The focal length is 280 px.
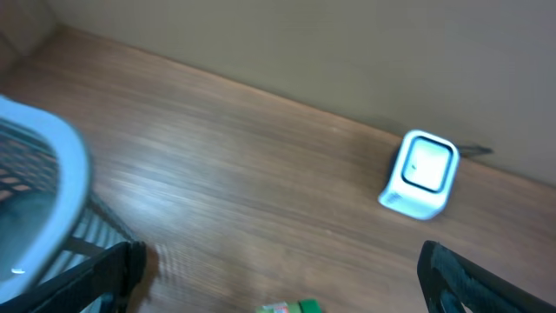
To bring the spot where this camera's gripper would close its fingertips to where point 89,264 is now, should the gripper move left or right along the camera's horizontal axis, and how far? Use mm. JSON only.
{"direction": "left", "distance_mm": 50}

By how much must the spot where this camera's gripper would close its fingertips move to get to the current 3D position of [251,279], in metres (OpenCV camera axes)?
(-0.040, 0.151, 0.328)

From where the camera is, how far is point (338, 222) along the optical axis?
18.69 inches

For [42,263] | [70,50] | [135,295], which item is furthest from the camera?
[70,50]

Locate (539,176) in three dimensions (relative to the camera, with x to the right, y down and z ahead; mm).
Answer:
(500, 38, 535)

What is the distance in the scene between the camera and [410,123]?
21.04 inches

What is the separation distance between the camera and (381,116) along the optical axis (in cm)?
54.7

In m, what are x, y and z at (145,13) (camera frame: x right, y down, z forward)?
(-0.248, -0.268, 0.522)

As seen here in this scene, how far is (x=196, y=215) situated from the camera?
0.461m

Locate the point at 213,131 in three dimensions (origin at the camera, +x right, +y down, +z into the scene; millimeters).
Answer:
(-124, -48, 535)

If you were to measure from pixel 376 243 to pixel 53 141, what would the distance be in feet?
1.458

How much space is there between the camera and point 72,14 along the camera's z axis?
1.929 ft

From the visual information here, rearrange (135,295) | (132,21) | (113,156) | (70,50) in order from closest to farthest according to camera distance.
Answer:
(135,295), (113,156), (132,21), (70,50)

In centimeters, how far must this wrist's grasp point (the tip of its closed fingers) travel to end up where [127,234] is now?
31.8

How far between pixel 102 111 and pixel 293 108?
37.0cm

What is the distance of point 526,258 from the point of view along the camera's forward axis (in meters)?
0.471

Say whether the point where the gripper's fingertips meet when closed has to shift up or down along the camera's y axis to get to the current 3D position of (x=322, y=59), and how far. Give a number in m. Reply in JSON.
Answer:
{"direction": "up", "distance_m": 0.200}

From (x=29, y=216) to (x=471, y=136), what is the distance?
739mm

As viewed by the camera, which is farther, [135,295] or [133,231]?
[133,231]

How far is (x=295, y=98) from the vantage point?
58.4 cm

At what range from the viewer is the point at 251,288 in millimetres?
418

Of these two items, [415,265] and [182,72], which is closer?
[415,265]

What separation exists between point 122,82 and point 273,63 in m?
0.313

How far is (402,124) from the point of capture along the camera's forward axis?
544mm

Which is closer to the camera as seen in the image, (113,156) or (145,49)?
(113,156)

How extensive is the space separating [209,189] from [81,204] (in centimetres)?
29.7

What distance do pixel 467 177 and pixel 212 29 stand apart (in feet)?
1.809
